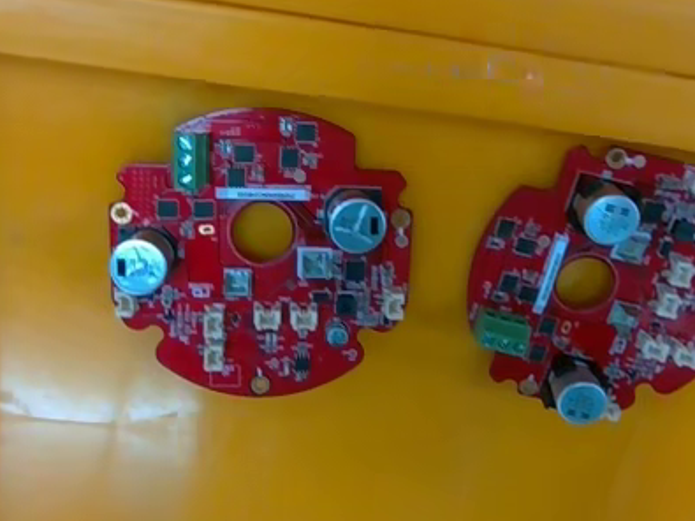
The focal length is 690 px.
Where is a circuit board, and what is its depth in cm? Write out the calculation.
Position in the image: (175, 250)
Endpoints: (111, 252), (409, 252)
Size in the image = 409 - 111 = 298 px
Actual size ≈ 8.9 cm
Distance from the camera = focal length * actual size / size in the image = 690 * 8.9 / 298 = 20.6 cm
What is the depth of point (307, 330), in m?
0.220
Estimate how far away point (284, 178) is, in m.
0.208
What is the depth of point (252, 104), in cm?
20.4
